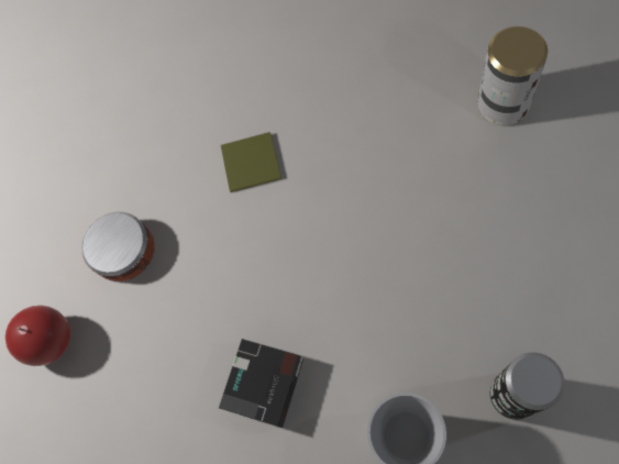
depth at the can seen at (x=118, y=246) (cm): 81.8
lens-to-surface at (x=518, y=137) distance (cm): 83.1
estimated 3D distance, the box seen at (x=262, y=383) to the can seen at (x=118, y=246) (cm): 25.0
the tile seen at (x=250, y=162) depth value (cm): 86.4
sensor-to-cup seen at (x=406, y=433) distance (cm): 72.5
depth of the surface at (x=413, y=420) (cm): 72.9
